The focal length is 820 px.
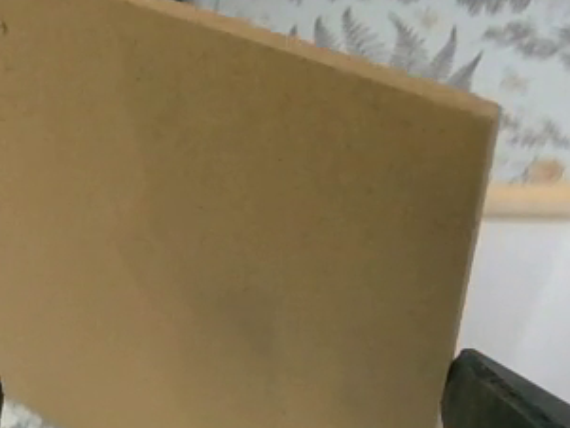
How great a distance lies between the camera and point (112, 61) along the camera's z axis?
14.2 centimetres

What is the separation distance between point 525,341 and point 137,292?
0.260 m

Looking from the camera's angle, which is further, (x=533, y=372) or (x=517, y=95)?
(x=517, y=95)

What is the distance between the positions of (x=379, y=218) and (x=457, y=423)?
3.7 cm

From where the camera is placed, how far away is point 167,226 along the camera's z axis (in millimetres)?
174

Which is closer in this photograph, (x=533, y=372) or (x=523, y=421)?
(x=523, y=421)

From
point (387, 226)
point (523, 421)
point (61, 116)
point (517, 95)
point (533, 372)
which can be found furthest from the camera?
point (517, 95)

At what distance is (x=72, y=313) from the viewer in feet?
0.820

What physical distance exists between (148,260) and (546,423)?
110 millimetres

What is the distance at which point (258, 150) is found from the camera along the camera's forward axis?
13.8 cm

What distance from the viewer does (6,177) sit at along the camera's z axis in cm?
20.0

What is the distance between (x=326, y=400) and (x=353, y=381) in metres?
0.017

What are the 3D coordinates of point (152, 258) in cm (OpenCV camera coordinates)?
(-3.1, 1.0, 19.0)

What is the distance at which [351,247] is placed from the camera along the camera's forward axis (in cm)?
14.3

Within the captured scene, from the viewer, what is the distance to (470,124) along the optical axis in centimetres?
11.0

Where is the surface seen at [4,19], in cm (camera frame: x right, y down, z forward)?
(-5.2, -3.6, 15.1)

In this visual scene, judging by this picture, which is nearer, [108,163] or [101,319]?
[108,163]

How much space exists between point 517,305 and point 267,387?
0.246m

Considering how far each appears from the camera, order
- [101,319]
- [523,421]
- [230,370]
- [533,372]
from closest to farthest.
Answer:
[523,421]
[230,370]
[101,319]
[533,372]

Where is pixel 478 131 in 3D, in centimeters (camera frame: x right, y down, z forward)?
(2.5, -1.1, 11.0)

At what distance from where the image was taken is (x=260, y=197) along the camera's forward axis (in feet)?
0.482

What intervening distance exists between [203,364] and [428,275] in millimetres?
102

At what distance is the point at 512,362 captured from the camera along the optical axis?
40.7cm
